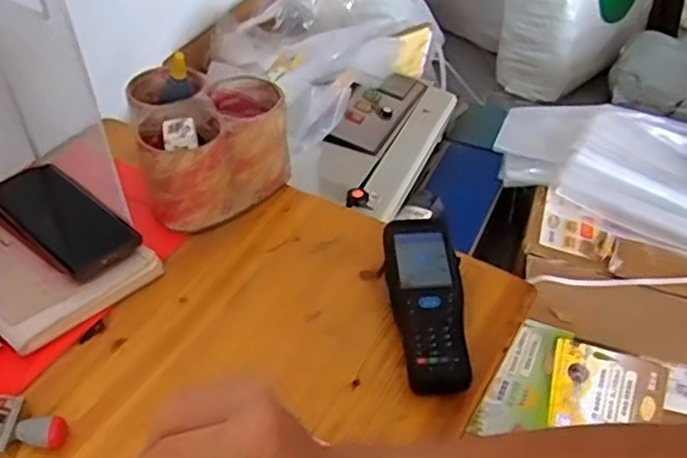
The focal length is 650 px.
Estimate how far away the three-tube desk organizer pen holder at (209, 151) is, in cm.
67.9
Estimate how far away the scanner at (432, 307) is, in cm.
57.4
